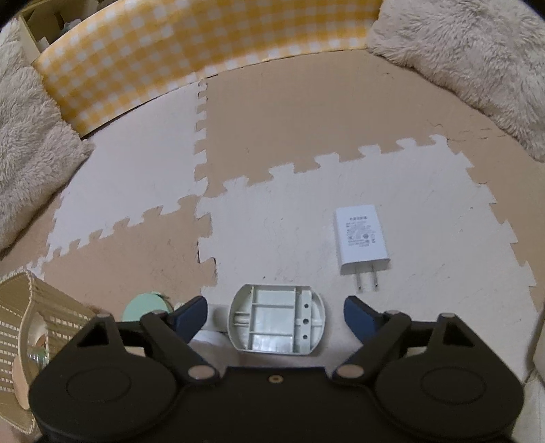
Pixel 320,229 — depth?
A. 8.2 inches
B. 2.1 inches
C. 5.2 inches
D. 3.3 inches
A. 8.2 inches
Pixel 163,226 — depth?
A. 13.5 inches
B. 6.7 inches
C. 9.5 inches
C. 9.5 inches
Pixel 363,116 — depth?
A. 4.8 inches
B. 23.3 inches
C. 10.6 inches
C. 10.6 inches
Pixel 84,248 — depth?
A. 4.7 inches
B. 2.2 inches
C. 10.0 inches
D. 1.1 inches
C. 10.0 inches
